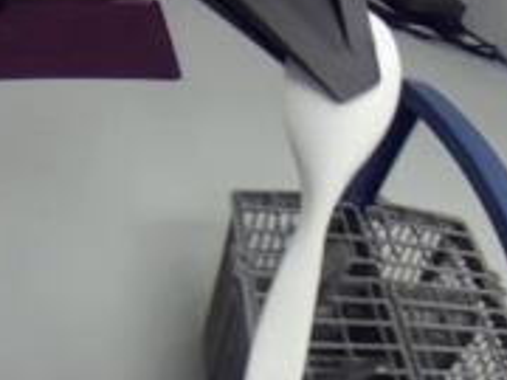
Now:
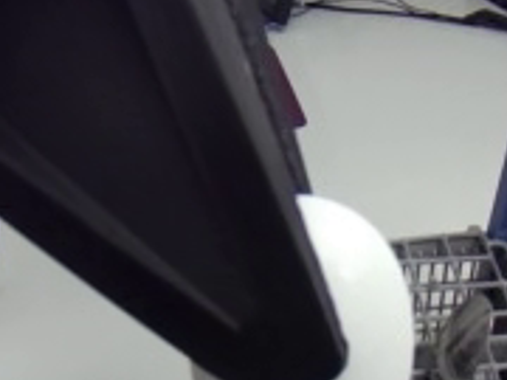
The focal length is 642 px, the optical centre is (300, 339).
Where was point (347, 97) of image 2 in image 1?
[218, 63]
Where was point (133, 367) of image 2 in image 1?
[9, 276]
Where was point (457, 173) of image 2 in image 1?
hidden
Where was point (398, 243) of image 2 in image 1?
[267, 192]
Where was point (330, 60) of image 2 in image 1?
[210, 21]
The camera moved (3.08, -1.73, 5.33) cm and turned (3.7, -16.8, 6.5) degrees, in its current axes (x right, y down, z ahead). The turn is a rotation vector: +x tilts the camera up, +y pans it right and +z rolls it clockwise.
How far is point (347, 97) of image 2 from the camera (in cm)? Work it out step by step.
In image 1: (218, 63)
Lens distortion: too large to triangulate
Depth by eye ≈ 67.5 cm
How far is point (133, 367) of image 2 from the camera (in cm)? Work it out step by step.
In image 1: (9, 276)
Lens distortion: too large to triangulate
Depth by eye ≈ 40.5 cm
